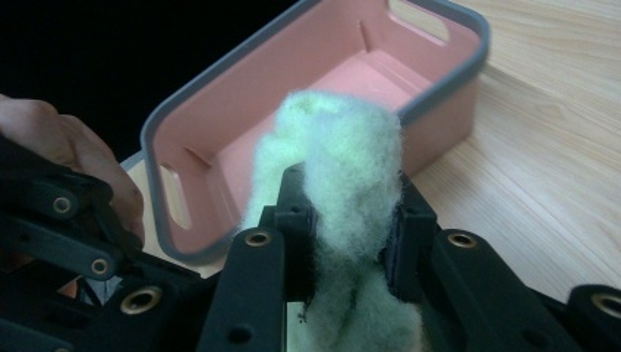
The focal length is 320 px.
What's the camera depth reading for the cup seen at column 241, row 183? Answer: Cup not visible
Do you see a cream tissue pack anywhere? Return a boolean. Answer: False
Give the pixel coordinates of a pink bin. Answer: column 441, row 44
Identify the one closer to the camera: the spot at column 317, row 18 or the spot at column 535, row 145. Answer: The spot at column 535, row 145
